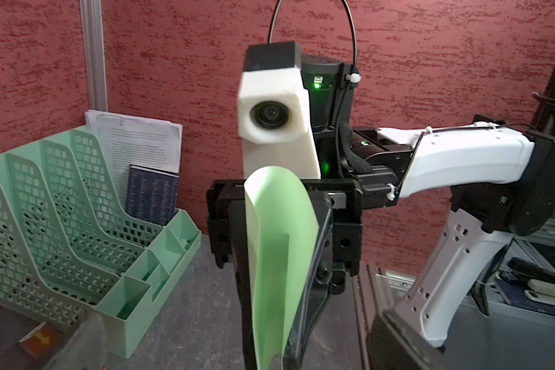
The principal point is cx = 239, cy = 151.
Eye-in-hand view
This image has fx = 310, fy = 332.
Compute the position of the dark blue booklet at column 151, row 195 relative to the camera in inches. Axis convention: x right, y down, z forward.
[-8.6, 4.0, 30.7]
